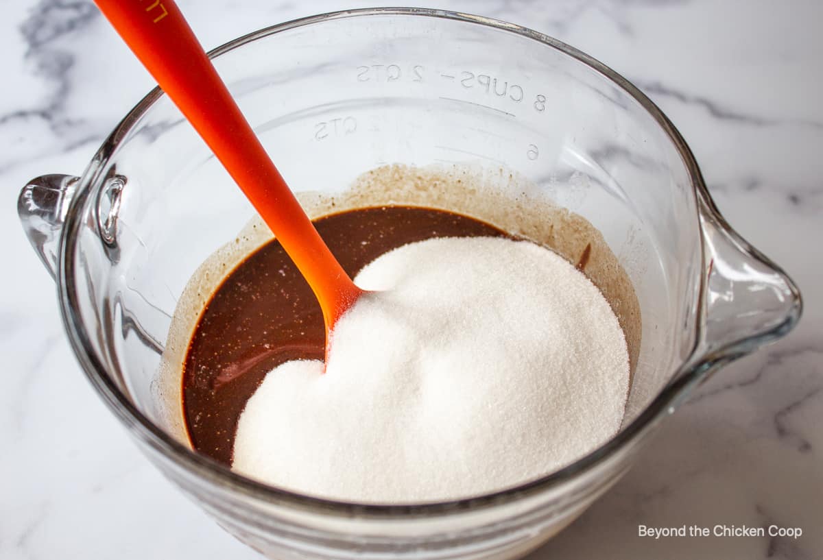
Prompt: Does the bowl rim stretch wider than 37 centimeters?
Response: No

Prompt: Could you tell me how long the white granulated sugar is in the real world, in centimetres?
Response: Around 14.6 centimeters

